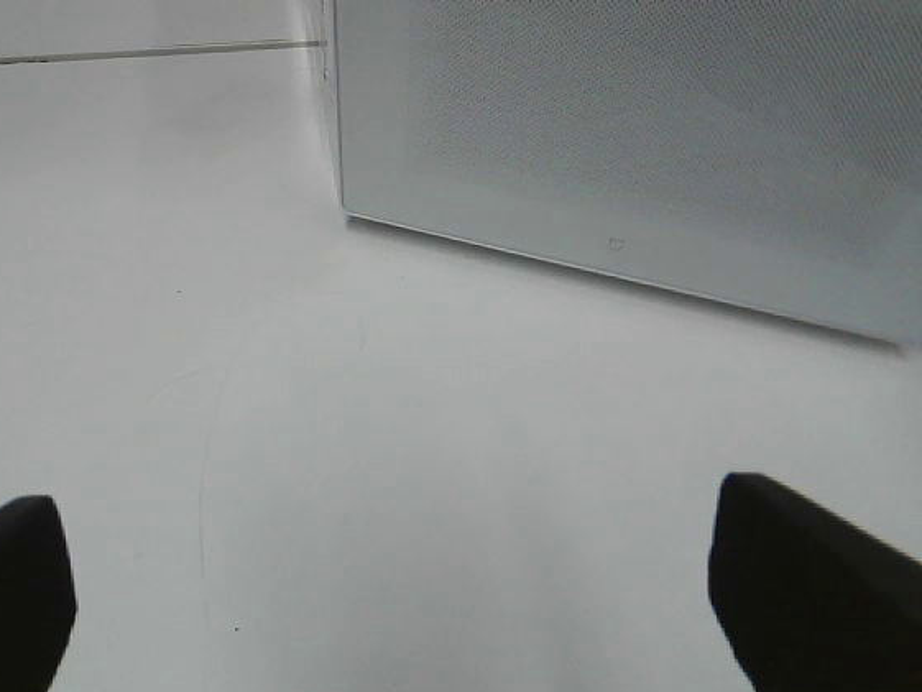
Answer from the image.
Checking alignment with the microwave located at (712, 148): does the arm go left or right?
right

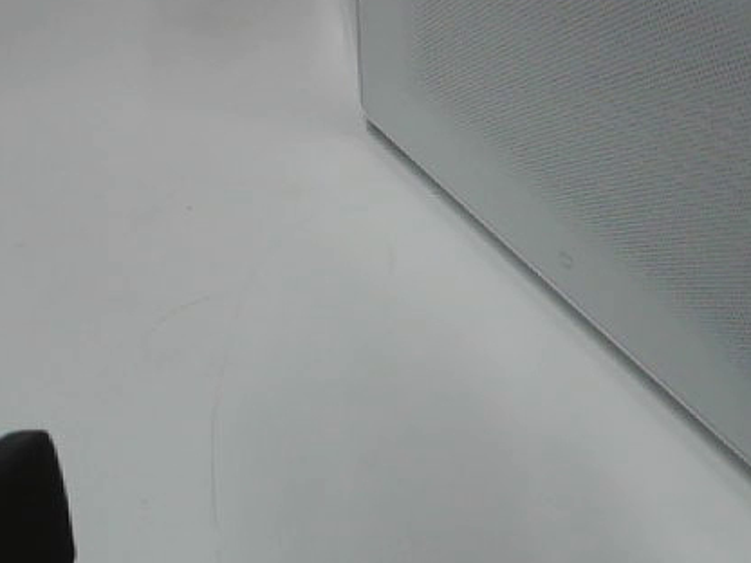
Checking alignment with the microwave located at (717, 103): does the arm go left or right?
right

